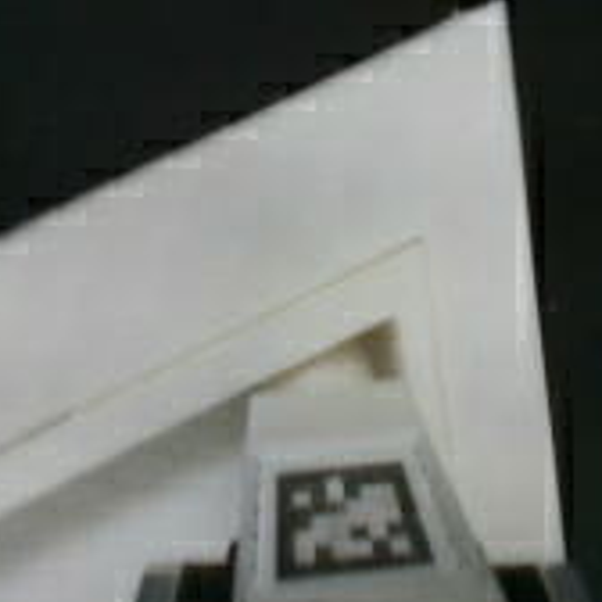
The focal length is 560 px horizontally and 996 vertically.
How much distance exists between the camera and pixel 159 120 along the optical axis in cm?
13.1

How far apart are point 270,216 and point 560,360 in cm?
8.3

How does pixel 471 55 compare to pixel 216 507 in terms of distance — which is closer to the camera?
pixel 471 55

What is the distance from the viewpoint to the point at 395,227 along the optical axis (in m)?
0.106

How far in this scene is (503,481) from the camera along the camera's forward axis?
0.112 metres

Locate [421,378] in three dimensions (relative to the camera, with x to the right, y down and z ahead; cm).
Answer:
(2.3, 0.8, 10.9)

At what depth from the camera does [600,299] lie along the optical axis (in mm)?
141

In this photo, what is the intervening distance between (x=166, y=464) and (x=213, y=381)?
0.120 ft

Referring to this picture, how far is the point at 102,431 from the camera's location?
109 mm

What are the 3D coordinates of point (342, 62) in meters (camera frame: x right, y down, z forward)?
(0.010, -0.031, 0.131)

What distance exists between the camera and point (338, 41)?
131 millimetres

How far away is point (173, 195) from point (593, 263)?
10.3 centimetres

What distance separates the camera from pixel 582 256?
139 mm

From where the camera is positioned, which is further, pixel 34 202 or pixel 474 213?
pixel 34 202

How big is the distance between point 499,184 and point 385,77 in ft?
0.081

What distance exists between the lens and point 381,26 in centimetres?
13.1

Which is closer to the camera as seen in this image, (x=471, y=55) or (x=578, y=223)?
(x=471, y=55)

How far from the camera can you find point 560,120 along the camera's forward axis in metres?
0.135

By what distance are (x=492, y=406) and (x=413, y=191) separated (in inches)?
1.14

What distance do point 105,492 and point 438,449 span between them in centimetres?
8.1

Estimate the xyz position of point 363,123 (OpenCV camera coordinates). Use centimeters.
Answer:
(1.2, -1.8, 10.4)
